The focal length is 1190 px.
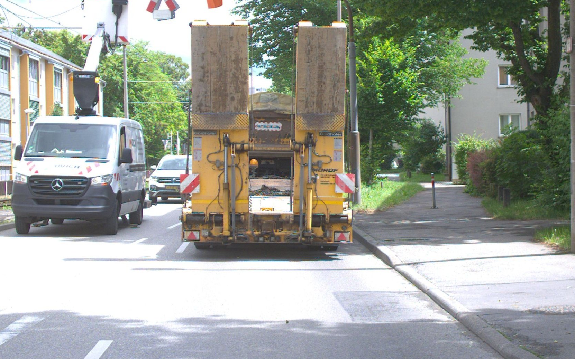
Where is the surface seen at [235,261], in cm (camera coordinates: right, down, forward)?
(-76, 121, 1744)

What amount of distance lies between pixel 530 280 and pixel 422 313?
8.71 feet

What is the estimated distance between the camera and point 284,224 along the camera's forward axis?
17.2 metres

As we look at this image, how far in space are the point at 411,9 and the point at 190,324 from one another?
13.7 m

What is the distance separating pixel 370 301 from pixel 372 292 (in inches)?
32.2

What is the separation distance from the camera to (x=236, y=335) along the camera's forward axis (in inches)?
400

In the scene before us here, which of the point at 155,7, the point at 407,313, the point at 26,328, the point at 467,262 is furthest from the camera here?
the point at 155,7

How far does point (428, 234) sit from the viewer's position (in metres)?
21.2

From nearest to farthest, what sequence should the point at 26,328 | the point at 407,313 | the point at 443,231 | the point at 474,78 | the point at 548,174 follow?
1. the point at 26,328
2. the point at 407,313
3. the point at 443,231
4. the point at 548,174
5. the point at 474,78

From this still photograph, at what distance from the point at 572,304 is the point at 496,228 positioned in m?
10.7

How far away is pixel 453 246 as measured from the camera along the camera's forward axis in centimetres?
1854

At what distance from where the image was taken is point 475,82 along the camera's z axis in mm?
54971

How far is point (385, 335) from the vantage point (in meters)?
10.3

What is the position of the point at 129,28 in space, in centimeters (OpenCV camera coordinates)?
(-405, -385, 3027)

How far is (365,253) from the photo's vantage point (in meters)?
19.2

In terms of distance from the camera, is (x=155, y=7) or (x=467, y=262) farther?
(x=155, y=7)

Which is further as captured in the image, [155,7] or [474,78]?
[474,78]

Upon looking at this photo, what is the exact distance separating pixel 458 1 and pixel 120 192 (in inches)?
300

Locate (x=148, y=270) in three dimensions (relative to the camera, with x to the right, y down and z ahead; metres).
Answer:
(-1.87, 1.22, 16.01)

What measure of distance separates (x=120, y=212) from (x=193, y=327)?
1173 cm

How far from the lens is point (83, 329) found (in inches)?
416

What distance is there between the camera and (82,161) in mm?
22476

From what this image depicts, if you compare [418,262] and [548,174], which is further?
[548,174]
